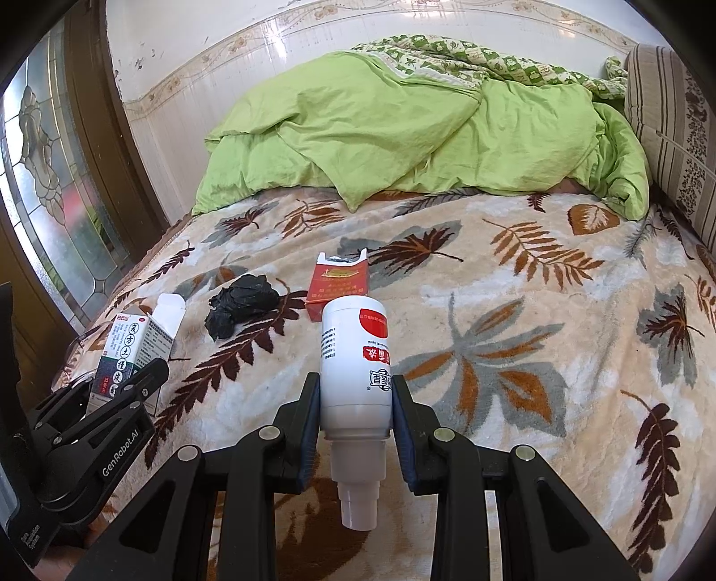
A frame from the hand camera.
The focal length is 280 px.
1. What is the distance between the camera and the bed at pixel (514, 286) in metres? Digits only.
0.237
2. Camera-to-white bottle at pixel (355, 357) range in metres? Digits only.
0.107
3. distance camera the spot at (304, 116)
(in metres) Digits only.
0.417
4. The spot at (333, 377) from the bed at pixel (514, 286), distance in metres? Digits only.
0.218
